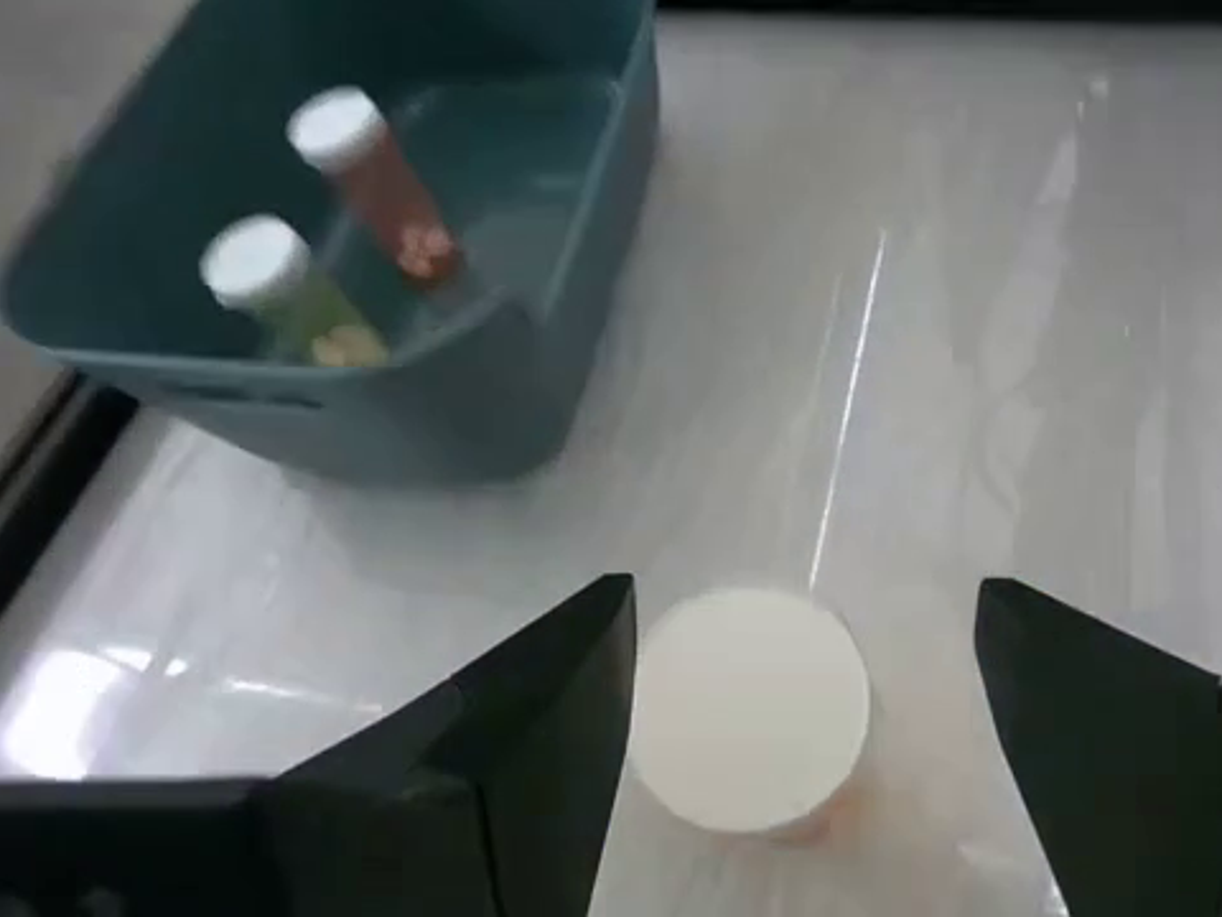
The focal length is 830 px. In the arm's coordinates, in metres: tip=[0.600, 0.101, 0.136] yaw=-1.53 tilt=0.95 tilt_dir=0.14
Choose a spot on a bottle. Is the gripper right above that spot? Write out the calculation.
Bottle: pixel (339, 136)
Going straight down, the gripper lands at: (827, 705)
Gap right in the picture ≈ -0.130 m
Gap up in the picture ≈ 0.167 m
Picture right, in the arm's axes = (cos(yaw), sin(yaw)) = (cos(-1.53), sin(-1.53)) = (0.041, -0.999)
Picture up, in the arm's axes = (-sin(yaw), cos(yaw)) = (0.999, 0.041)
Move = gap right × picture right + gap up × picture up = -0.130 × (0.041, -0.999) + 0.167 × (0.999, 0.041) = (0.162, 0.137) m
Goal = tip + move = (0.600, 0.101) + (0.162, 0.137) = (0.762, 0.238) m
Distance to move = √(0.162² + 0.137²) = 0.212 m
Lined up (within 0.02 m)? 0.212 ≥ 0.02, so no
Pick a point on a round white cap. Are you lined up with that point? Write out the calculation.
Round white cap: pixel (754, 678)
Going straight down, the gripper lands at: (827, 705)
Gap right in the picture ≈ -0.013 m
Gap up in the picture ≈ 0.006 m
Picture right, in the arm's axes = (cos(yaw), sin(yaw)) = (cos(-1.53), sin(-1.53)) = (0.041, -0.999)
Picture up, in the arm's axes = (-sin(yaw), cos(yaw)) = (0.999, 0.041)
Move = gap right × picture right + gap up × picture up = -0.013 × (0.041, -0.999) + 0.006 × (0.999, 0.041) = (0.005, 0.013) m
Goal = tip + move = (0.600, 0.101) + (0.005, 0.013) = (0.605, 0.114) m
Distance to move = √(0.005² + 0.013²) = 0.014 m
Lined up (within 0.02 m)? 0.014 < 0.02, so yes
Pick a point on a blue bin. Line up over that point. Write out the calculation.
Blue bin: pixel (510, 80)
Going straight down, the gripper lands at: (827, 705)
Gap right in the picture ≈ -0.111 m
Gap up in the picture ≈ 0.266 m
Picture right, in the arm's axes = (cos(yaw), sin(yaw)) = (cos(-1.53), sin(-1.53)) = (0.041, -0.999)
Picture up, in the arm's axes = (-sin(yaw), cos(yaw)) = (0.999, 0.041)
Move = gap right × picture right + gap up × picture up = -0.111 × (0.041, -0.999) + 0.266 × (0.999, 0.041) = (0.261, 0.122) m
Goal = tip + move = (0.600, 0.101) + (0.261, 0.122) = (0.861, 0.223) m
Distance to move = √(0.261² + 0.122²) = 0.288 m
Already lined up (within 0.02 m)? 0.288 ≥ 0.02, so no
